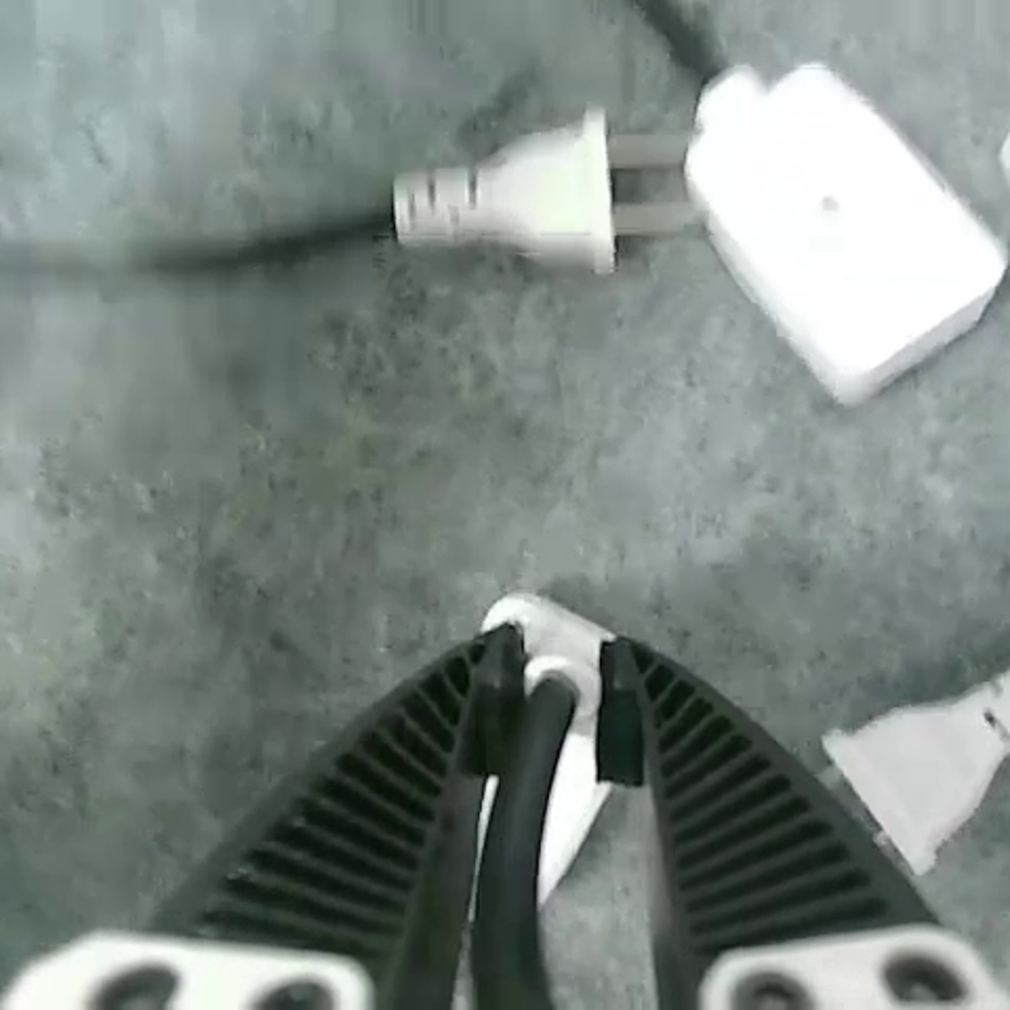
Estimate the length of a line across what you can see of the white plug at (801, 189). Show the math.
Actual size: about 5.8 cm
Opposite edges: (711, 88), (941, 346)
Size in the image = sqrt((941 - 711)^2 + (346 - 88)^2) = 346 px
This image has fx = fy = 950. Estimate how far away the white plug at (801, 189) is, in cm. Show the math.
Distance from the camera = focal length * actual size / size in the image = 950 * 5.8 / 346 = 15.9 cm
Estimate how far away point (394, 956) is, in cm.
7.8
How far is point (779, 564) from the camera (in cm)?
16.6
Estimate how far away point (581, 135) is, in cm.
16.2
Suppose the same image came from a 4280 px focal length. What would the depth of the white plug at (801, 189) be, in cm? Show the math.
Distance from the camera = focal length * actual size / size in the image = 4280 * 5.8 / 346 = 71.7 cm
